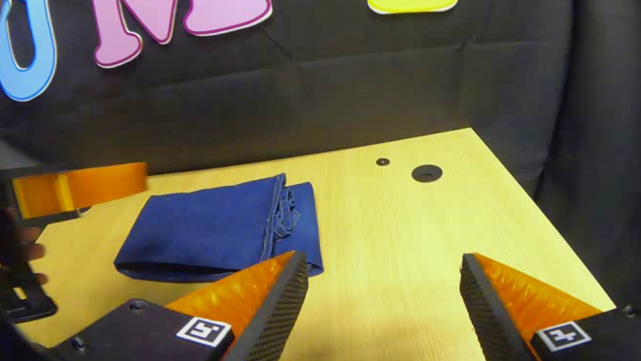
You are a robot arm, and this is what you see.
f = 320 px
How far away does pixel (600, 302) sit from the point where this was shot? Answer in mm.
220 mm
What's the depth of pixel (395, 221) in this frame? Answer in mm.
451 mm
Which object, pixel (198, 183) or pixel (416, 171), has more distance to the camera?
Pixel (198, 183)
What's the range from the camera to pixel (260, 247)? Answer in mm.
439 mm
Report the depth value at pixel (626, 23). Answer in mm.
276 mm
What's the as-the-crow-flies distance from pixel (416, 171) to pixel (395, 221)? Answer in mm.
137 mm
